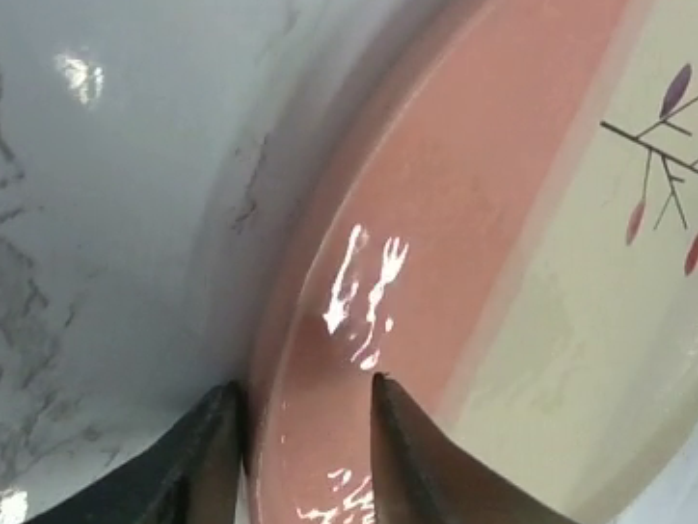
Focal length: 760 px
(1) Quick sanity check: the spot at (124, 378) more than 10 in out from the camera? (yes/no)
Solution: No
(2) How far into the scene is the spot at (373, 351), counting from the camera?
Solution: Approx. 6.3 in
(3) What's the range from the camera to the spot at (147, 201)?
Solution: Approx. 4.7 in
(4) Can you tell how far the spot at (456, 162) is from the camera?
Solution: Approx. 5.9 in
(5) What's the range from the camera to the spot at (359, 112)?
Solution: Approx. 5.3 in
